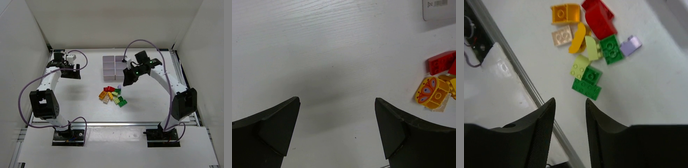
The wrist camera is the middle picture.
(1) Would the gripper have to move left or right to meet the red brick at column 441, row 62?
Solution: right
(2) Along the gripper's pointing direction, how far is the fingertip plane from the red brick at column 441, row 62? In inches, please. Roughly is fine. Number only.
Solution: 5
